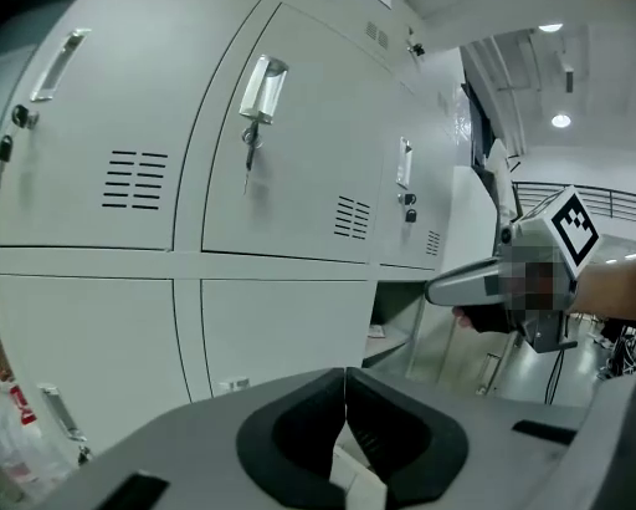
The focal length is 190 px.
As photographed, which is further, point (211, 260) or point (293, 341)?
point (293, 341)

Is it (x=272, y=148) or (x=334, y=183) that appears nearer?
(x=272, y=148)

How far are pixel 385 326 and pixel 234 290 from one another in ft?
1.933

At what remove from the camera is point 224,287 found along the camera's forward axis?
0.226m

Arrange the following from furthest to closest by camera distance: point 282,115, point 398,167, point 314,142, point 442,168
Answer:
point 442,168 > point 398,167 > point 314,142 > point 282,115

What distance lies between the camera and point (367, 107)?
0.983ft

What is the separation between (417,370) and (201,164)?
2.384ft

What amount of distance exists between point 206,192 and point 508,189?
5.442ft

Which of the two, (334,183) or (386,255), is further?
(386,255)

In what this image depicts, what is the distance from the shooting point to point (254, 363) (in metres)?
0.251

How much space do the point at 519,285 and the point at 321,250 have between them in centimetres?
25.1

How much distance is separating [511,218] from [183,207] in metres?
1.655

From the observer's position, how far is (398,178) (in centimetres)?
35.9

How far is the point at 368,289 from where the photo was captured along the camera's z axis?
1.145 feet

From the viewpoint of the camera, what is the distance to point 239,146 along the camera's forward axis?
8.41 inches

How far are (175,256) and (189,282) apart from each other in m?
0.034

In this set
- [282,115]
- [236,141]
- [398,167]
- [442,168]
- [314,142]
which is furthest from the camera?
[442,168]

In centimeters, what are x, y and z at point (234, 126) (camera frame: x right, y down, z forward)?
(-10.5, -15.8, 20.7)

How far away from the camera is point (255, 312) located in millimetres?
248

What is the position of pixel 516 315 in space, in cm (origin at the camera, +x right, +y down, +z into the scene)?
(21.6, 6.1, 13.3)

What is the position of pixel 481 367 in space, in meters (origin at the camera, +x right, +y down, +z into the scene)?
(0.436, 0.299, 0.339)

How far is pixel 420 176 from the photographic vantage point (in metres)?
0.400

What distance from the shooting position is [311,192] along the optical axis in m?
0.270
